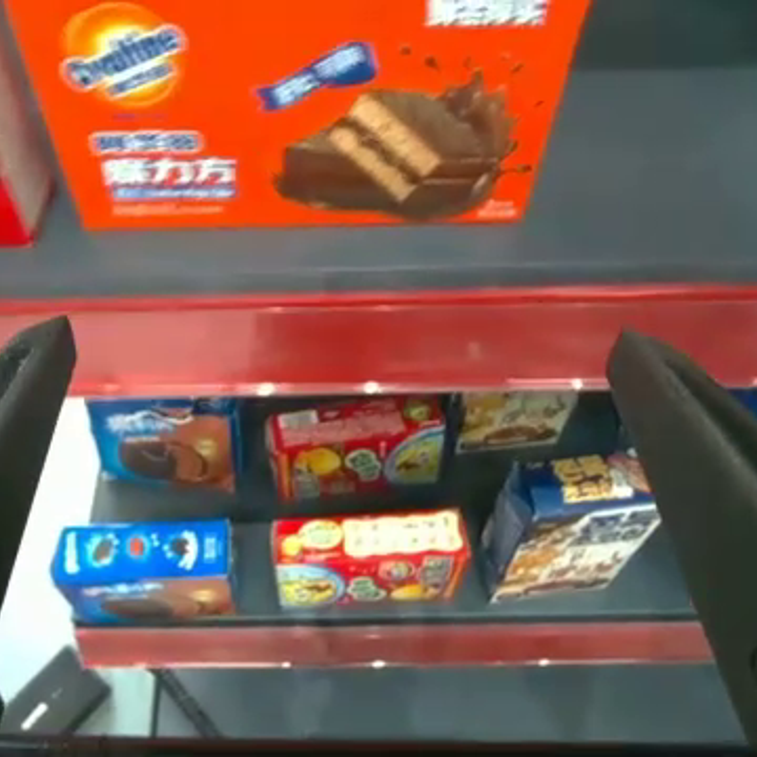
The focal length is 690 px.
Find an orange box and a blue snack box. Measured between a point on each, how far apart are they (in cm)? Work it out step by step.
Orange box: at (301, 112), depth ≈ 22.7 cm
Blue snack box: at (139, 570), depth ≈ 51.1 cm
Difference across the image ≈ 25.4 cm
Depth difference = 51.1 - 22.7 = 28.4 cm
Straight-line distance = √(difference across the image² + depth difference²) = √(25.4² + 28.4²) = 38.1 cm
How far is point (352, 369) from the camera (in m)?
0.262
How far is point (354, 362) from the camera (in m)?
0.260
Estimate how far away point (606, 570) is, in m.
0.529
